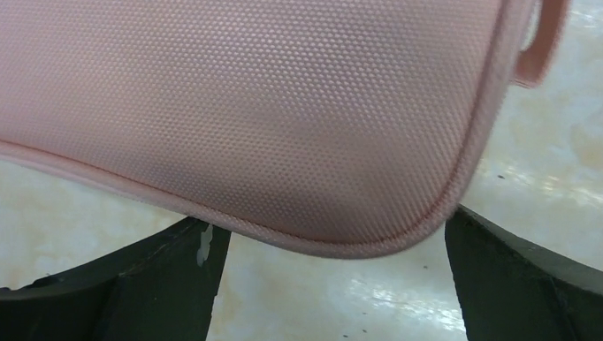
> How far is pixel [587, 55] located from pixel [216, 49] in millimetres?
171 mm
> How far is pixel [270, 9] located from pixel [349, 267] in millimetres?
151 mm
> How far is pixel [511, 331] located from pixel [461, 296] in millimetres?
37 mm
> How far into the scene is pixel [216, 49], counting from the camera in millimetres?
103 mm
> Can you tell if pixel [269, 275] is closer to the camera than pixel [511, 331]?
no
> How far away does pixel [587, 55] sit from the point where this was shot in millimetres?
167 mm
